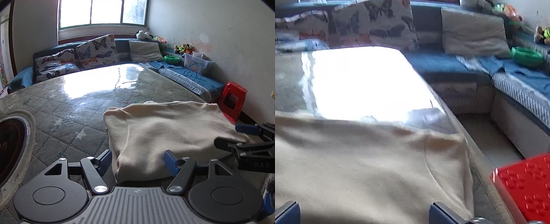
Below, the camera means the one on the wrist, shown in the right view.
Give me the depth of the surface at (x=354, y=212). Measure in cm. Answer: 15 centimeters
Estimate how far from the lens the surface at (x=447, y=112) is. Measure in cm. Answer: 36 centimeters
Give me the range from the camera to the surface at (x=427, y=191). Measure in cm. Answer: 18 centimeters
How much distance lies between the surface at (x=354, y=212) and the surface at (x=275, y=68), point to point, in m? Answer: 0.44 meters
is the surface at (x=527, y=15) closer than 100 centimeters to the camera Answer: nope
